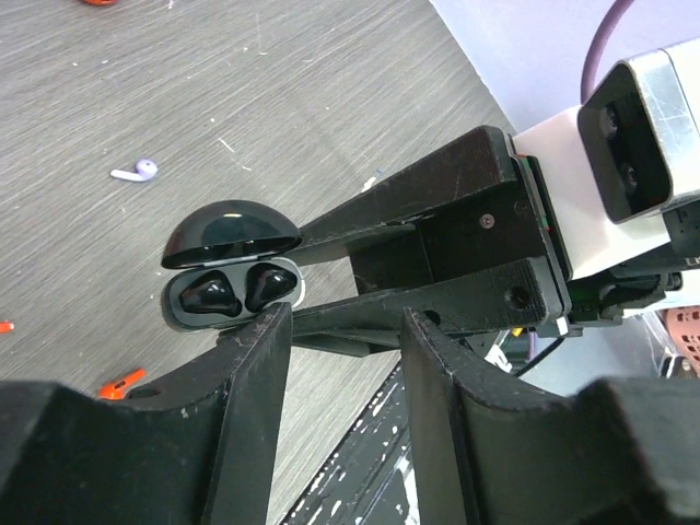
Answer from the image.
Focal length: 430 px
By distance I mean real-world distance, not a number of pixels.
How long would a straight line from point (x=31, y=164) to point (x=643, y=143) be? Reply in plain English.

Just about 36.3 cm.

Point (x=614, y=302) and point (x=399, y=310): which one is nearer to the camera? Reply in plain English.

Point (x=399, y=310), I think.

Which one's further back, point (x=528, y=93) or point (x=643, y=143)? Reply in plain English.

It would be point (x=528, y=93).

Give me the depth of point (x=339, y=403). Reply in plain English.

Looks like 39.4 cm.

Please report the distance between the lens and point (x=115, y=466). Reply in plain English.

Somewhere near 4.3 cm.

distance from camera to point (x=31, y=164)? Reply in plain English.

About 30.3 cm from the camera.

